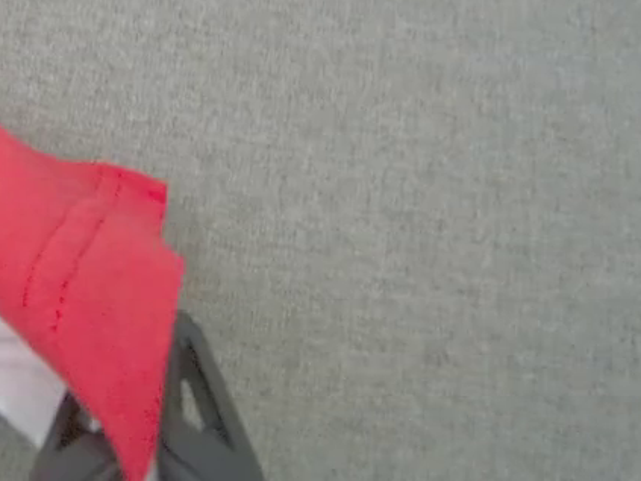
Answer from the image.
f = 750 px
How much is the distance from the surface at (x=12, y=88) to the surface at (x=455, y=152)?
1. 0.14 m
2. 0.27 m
1.
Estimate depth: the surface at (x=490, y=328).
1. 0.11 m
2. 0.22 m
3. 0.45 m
2.
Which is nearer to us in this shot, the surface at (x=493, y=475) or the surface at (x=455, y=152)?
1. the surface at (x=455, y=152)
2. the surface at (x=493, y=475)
2.
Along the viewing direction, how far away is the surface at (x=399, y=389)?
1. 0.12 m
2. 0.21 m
2.
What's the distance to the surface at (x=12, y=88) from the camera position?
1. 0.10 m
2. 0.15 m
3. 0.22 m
3.
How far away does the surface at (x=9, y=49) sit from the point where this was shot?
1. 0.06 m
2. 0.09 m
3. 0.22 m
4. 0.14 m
3.
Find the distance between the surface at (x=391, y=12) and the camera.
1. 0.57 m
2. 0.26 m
2.
